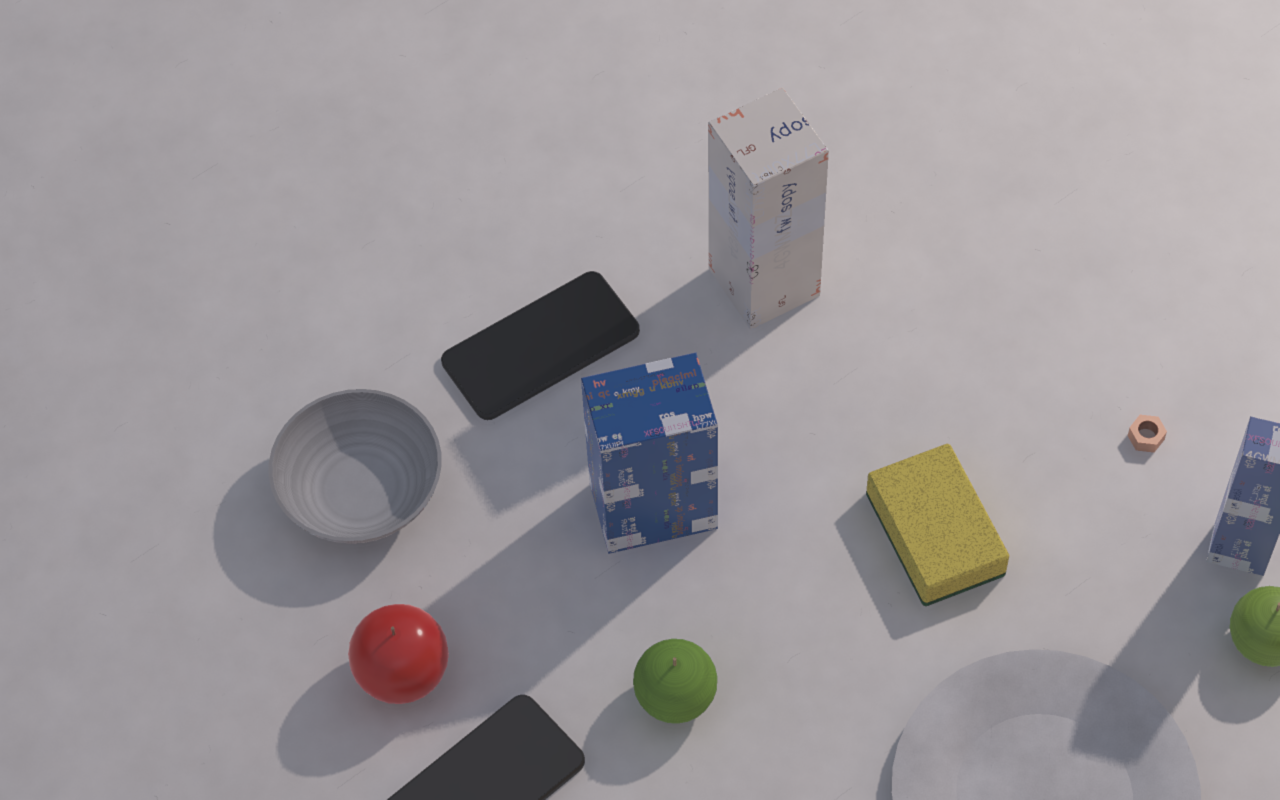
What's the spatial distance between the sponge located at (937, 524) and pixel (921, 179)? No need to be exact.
0.3m
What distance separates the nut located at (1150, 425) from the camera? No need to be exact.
2.2m
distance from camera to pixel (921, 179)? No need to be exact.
2.4m
